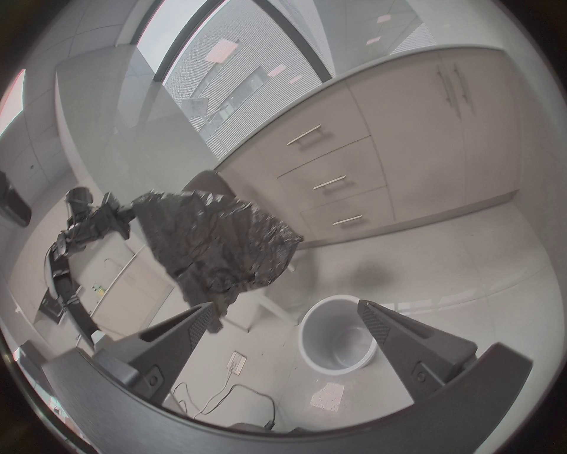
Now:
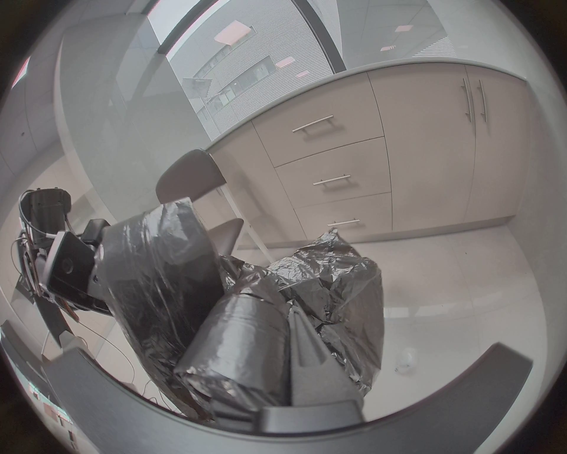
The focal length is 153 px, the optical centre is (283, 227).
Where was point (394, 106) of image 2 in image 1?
[375, 106]
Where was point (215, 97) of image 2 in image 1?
[215, 114]
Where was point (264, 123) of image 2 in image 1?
[262, 140]
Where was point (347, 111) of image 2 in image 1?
[333, 118]
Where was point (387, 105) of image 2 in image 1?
[368, 107]
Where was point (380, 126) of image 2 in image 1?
[366, 127]
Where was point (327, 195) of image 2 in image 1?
[328, 196]
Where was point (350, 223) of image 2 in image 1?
[353, 219]
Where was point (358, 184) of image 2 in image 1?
[354, 183]
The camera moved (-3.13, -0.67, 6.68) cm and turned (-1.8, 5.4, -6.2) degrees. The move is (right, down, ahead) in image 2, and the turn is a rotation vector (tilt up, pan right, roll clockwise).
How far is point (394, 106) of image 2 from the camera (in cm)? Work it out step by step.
In image 1: (375, 106)
Lens distortion: too large to triangulate
Estimated depth ≈ 33.6 cm
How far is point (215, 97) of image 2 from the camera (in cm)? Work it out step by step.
In image 1: (215, 114)
Lens distortion: too large to triangulate
Estimated depth ≈ 90.0 cm
